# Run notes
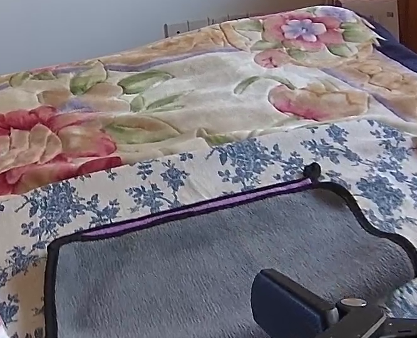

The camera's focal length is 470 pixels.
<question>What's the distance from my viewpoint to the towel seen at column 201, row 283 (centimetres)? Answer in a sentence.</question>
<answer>From where the picture was taken, the towel seen at column 201, row 283 is about 37.0 cm away.</answer>
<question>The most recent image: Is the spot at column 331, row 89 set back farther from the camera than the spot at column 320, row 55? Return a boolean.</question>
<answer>false</answer>
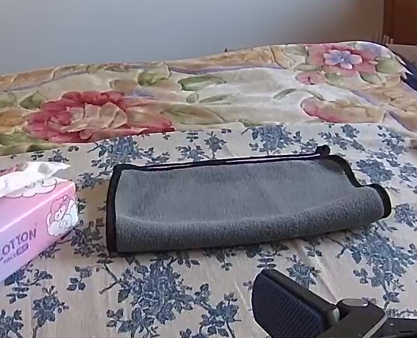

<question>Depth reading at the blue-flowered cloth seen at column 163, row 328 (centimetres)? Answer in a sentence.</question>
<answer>Along the camera's viewing axis, the blue-flowered cloth seen at column 163, row 328 is 34.4 cm out.</answer>
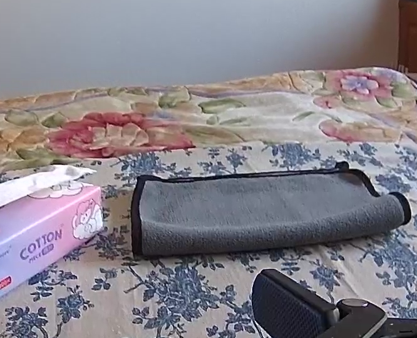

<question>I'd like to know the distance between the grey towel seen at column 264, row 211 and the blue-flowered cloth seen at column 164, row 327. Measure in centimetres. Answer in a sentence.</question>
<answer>Measured point to point, the grey towel seen at column 264, row 211 and the blue-flowered cloth seen at column 164, row 327 are 20.5 cm apart.</answer>
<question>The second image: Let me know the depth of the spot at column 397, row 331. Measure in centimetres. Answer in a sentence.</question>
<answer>The distance from the camera to the spot at column 397, row 331 is 9.5 cm.</answer>
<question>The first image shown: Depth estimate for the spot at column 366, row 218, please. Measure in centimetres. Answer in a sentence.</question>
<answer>The range from the camera to the spot at column 366, row 218 is 42.2 cm.</answer>
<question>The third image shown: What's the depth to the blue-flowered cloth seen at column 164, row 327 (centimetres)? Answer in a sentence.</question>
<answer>The photo places the blue-flowered cloth seen at column 164, row 327 at a depth of 34.1 cm.</answer>
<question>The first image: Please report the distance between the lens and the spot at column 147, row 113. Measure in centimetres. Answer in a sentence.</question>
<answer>The distance between the lens and the spot at column 147, row 113 is 72.3 cm.</answer>
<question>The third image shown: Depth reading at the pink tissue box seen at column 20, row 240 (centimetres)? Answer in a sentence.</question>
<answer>The pink tissue box seen at column 20, row 240 has a depth from the camera of 36.7 cm.</answer>
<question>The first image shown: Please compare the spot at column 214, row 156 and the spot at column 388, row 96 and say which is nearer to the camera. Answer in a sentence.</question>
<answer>The nearer to the camera, of the spot at column 214, row 156 and the spot at column 388, row 96, is the spot at column 214, row 156.</answer>
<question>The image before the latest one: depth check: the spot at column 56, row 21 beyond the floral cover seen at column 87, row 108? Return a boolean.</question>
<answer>true</answer>
